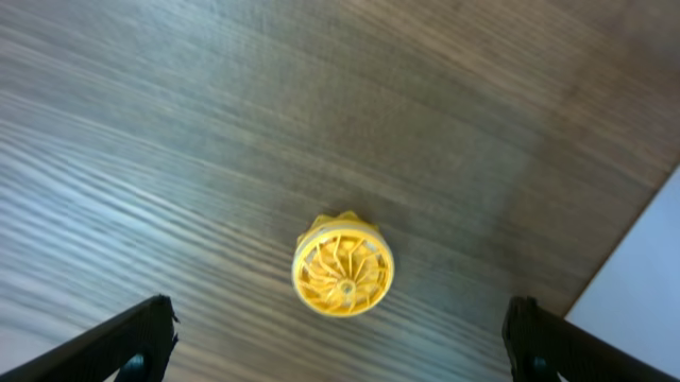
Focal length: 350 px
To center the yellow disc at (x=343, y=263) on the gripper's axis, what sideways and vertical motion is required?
right by 2 millimeters, then down by 34 millimeters
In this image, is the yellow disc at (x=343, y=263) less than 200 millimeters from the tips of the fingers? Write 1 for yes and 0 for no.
1
